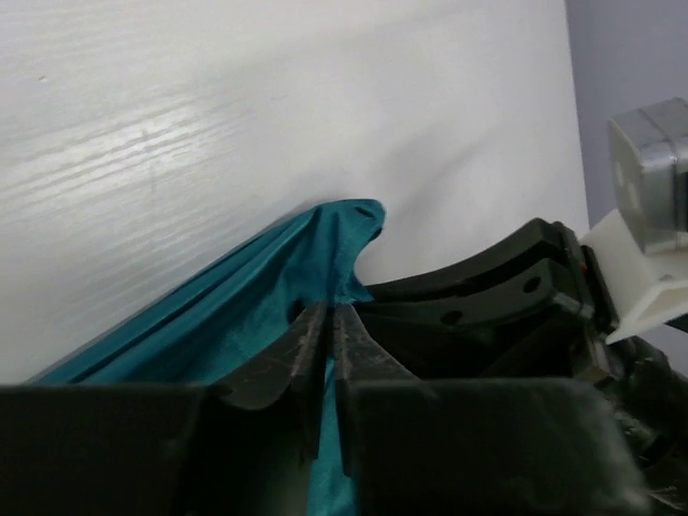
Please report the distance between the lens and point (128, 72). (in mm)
153 millimeters
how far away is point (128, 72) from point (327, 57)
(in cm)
10.7 centimeters
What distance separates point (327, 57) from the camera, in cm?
22.3 centimeters
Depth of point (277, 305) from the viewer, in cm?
19.8 centimeters
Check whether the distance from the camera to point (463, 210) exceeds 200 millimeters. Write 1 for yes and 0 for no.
1
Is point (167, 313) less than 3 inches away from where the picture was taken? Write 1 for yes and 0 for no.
0
